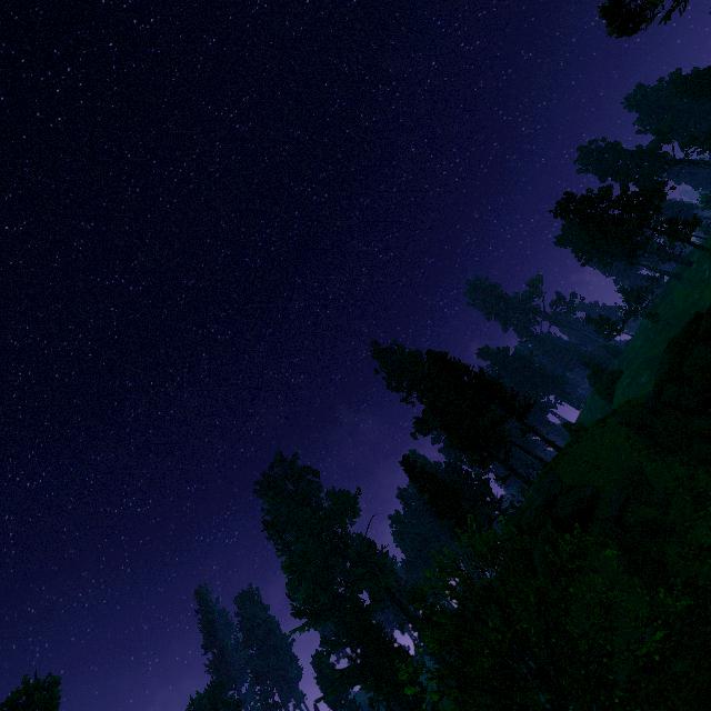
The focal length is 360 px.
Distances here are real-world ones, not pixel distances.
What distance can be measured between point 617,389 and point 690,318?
49.8 m

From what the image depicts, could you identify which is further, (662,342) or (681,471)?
(662,342)

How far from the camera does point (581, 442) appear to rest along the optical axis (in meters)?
27.1

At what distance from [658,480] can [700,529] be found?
3304mm

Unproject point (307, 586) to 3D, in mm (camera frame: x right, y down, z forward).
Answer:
(-9482, 45229, 69750)

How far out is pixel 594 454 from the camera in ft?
81.5

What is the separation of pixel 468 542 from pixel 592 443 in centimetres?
1827

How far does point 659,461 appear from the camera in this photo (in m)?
21.1

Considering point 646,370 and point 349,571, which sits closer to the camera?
point 646,370

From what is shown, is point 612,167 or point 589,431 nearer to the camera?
point 589,431

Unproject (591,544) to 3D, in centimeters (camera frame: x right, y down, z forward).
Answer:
(1531, 1229, 2306)

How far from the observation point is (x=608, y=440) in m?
24.8

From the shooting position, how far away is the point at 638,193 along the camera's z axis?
147ft

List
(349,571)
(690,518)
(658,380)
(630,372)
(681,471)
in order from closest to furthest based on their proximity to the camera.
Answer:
1. (690,518)
2. (681,471)
3. (658,380)
4. (630,372)
5. (349,571)

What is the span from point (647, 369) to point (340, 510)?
61.1 metres

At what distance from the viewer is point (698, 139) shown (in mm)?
69125

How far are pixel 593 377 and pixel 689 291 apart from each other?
81.5ft

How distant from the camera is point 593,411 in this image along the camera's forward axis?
75.2m

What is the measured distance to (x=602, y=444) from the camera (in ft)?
81.7

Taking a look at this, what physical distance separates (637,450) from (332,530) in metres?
62.3

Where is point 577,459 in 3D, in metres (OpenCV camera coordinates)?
(16.42, 7.70, 26.34)

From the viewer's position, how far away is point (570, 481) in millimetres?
26016

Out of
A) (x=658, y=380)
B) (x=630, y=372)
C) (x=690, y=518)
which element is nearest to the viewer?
(x=690, y=518)
